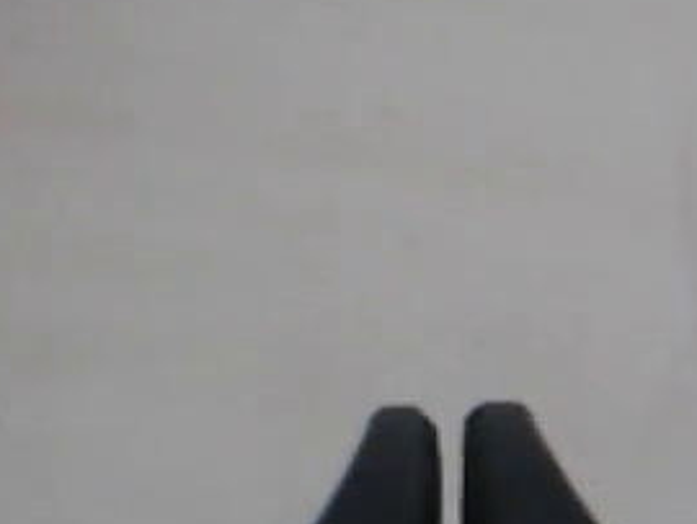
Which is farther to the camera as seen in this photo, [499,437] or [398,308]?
[398,308]

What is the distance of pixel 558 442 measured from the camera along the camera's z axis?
41.4cm

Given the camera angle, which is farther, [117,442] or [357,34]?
[357,34]

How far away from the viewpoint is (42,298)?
42.7 centimetres

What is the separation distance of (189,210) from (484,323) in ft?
0.357

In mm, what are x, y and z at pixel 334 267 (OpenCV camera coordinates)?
(-5, 2, 439)

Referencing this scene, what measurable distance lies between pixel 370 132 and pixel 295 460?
126 millimetres

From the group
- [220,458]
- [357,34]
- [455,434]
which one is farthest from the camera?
[357,34]

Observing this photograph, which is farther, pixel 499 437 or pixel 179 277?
pixel 179 277

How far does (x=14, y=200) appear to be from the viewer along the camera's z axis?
1.457ft

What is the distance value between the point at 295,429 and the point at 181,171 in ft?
0.339

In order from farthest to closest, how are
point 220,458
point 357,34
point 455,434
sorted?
point 357,34 > point 220,458 > point 455,434

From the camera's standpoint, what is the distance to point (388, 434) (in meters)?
0.111

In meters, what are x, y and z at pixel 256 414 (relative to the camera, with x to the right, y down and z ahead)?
(-0.029, 0.048, 0.413)

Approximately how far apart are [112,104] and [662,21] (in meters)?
0.217

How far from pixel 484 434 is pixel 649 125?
0.383 meters

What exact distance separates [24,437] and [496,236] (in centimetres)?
16.8

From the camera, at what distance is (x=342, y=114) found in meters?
0.469

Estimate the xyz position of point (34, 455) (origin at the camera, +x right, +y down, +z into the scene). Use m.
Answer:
(-0.094, 0.058, 0.403)

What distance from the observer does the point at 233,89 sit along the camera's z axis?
18.55 inches

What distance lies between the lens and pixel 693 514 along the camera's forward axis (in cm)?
40.4

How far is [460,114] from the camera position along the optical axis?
1.548 feet

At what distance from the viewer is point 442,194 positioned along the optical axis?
17.90 inches
